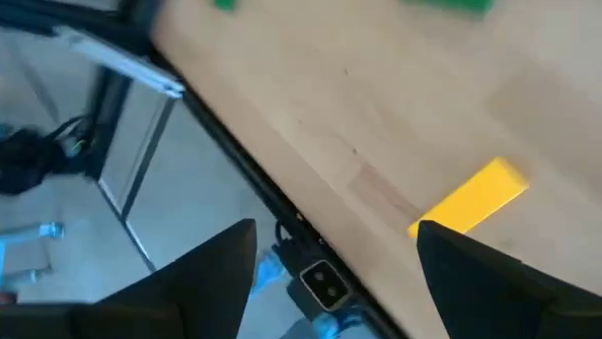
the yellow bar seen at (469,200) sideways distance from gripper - 11 cm to the right
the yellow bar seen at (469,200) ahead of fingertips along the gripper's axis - 13 cm
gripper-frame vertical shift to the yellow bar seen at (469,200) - 5 cm down
